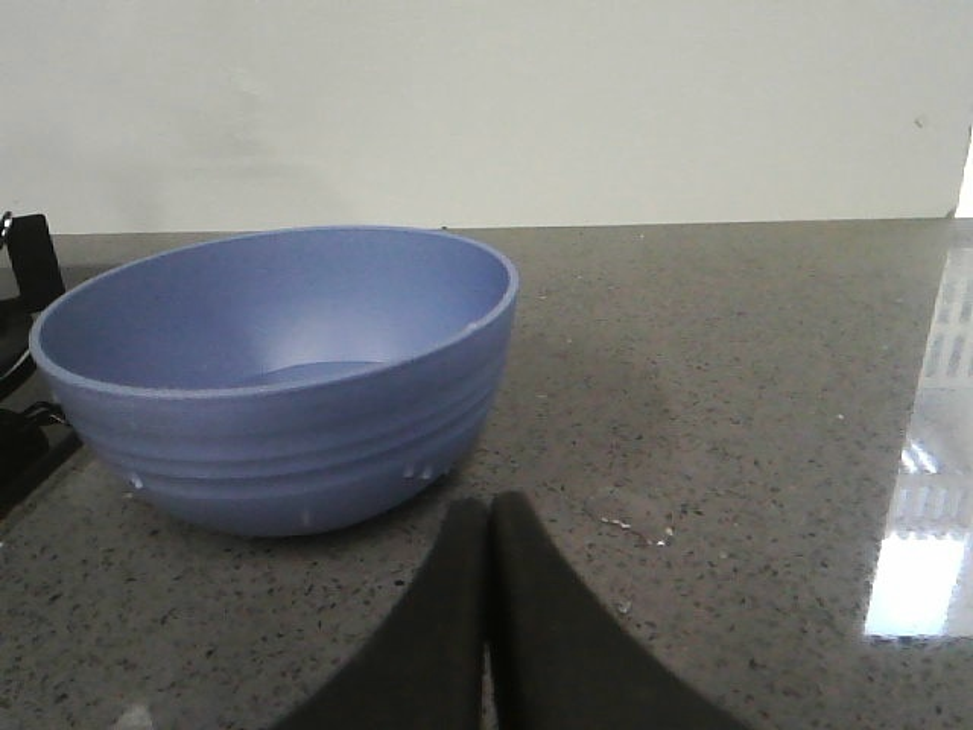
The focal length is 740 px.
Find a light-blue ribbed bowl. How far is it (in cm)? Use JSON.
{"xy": [370, 380], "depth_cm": 18.3}
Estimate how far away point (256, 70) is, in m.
0.53
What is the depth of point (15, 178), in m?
0.57
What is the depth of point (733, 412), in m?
0.30
